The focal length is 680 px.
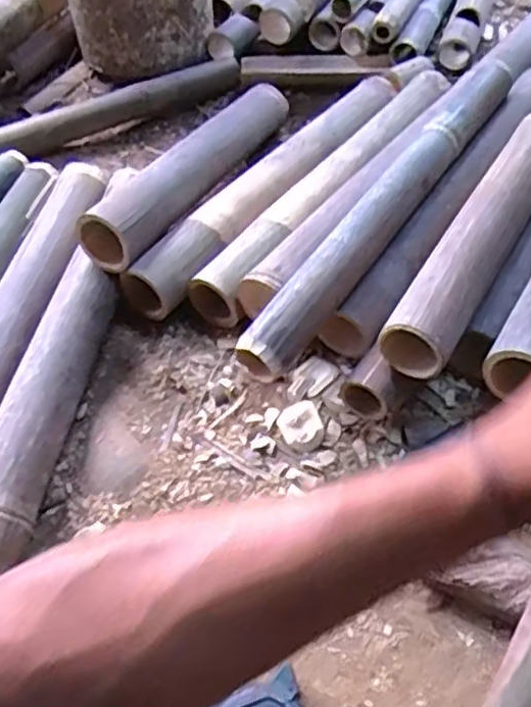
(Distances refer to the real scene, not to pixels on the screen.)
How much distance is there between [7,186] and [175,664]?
936mm

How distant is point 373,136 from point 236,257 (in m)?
0.329

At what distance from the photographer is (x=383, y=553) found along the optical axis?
0.244 metres

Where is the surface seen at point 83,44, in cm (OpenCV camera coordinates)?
(-35.3, -59.9, 129.8)

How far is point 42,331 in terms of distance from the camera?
834mm

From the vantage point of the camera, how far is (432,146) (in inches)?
35.44

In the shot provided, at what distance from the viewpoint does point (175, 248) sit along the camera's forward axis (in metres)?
0.880

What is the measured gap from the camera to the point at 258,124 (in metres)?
1.111

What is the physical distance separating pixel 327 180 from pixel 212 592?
811 millimetres

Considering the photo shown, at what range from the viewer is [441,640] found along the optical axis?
25.96 inches

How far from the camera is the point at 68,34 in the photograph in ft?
4.262

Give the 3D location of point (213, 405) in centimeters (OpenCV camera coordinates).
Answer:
(-6.2, 6.2, 83.8)

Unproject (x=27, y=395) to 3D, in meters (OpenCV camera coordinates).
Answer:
(-0.263, 0.045, 0.768)

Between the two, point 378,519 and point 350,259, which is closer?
point 378,519

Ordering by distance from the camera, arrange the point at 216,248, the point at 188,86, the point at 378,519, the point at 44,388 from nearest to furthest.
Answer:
the point at 378,519, the point at 44,388, the point at 216,248, the point at 188,86

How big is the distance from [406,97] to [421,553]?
0.996 meters

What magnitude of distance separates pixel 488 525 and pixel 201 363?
656 millimetres

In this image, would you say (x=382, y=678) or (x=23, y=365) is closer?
(x=382, y=678)

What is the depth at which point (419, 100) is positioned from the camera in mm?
1083

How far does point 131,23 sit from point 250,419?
2.605 feet

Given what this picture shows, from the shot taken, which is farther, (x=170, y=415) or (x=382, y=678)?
(x=170, y=415)

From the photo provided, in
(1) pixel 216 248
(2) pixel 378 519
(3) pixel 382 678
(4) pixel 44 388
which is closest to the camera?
(2) pixel 378 519

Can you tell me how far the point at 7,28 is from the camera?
47.63 inches
